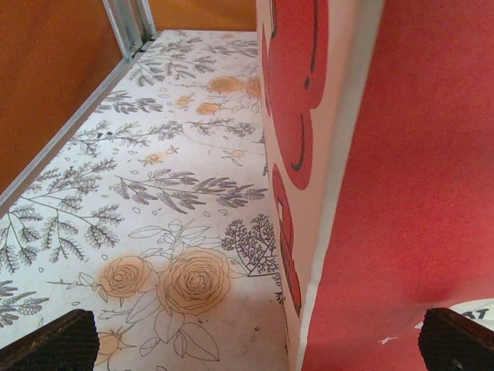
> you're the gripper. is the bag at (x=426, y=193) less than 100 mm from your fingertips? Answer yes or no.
yes
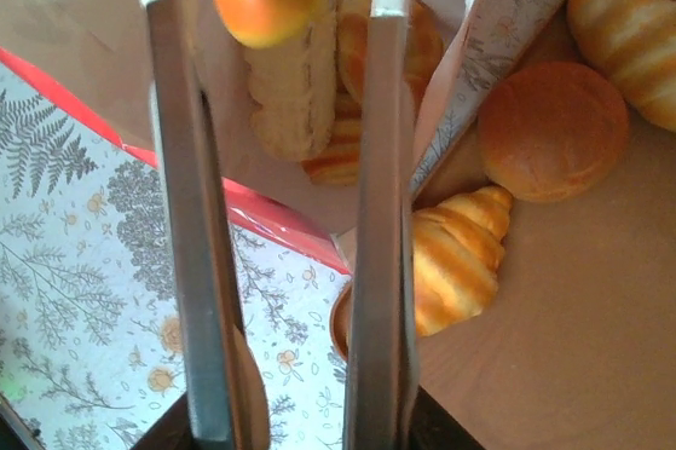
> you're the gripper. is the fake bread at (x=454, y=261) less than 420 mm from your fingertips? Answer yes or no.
yes
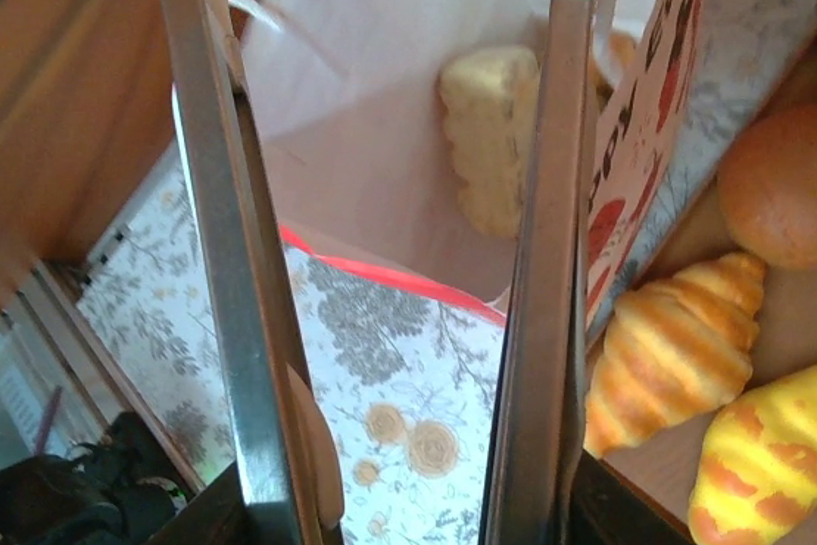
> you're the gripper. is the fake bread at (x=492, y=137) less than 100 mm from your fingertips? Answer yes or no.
no
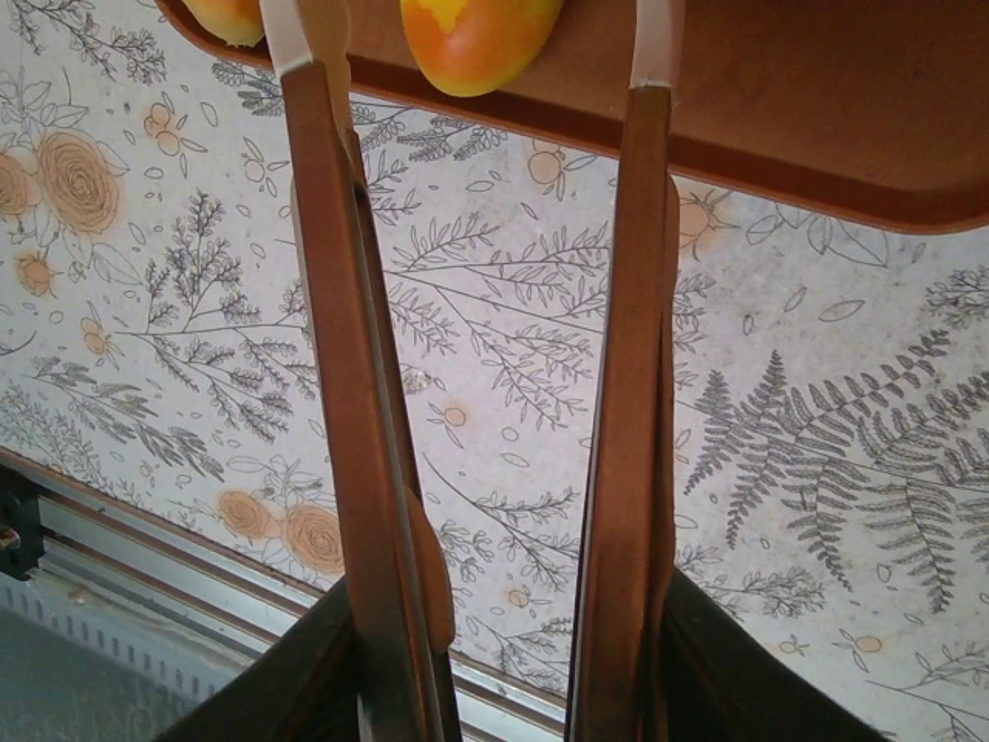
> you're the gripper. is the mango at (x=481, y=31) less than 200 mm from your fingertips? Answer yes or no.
yes
